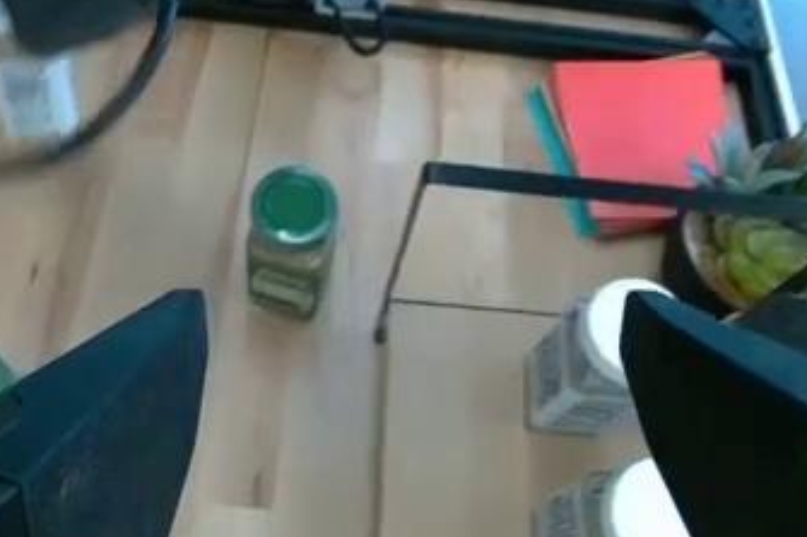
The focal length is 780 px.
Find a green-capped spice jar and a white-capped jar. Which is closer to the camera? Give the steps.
Green-capped spice jar: pixel (295, 213), depth ~ 39.3 cm
White-capped jar: pixel (579, 388), depth ~ 34.6 cm
Compare the depths: 34.6 < 39.3
Answer: white-capped jar
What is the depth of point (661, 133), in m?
0.56
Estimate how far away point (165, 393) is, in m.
0.09
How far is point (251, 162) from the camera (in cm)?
53.3
